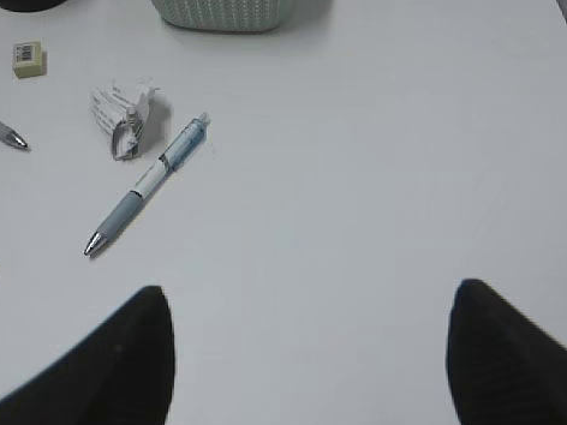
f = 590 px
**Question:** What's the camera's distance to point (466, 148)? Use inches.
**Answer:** 17.7

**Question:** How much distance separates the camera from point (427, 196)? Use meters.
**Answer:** 0.423

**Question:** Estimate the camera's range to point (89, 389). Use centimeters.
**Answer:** 8.3

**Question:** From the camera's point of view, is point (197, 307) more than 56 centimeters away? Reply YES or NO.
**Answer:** NO

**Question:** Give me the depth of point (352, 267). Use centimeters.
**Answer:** 38.9

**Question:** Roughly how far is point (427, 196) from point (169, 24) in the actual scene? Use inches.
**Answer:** 11.4

